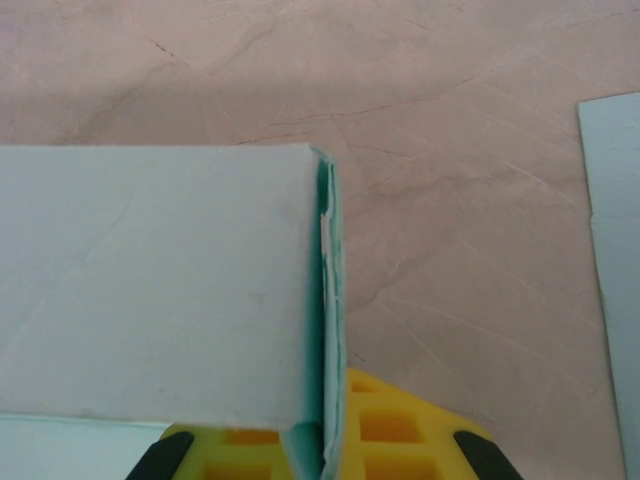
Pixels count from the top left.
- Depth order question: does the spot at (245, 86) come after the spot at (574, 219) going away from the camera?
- Yes
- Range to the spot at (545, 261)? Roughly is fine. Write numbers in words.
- One hundred thirty-four millimetres
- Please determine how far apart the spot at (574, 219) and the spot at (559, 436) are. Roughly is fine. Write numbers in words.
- Seventy-one millimetres
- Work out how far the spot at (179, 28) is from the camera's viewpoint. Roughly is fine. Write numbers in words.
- Two hundred twenty millimetres
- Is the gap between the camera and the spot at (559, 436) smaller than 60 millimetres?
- No
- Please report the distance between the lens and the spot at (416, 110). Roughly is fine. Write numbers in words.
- One hundred sixty-four millimetres
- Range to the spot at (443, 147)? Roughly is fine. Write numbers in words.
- One hundred fifty-six millimetres
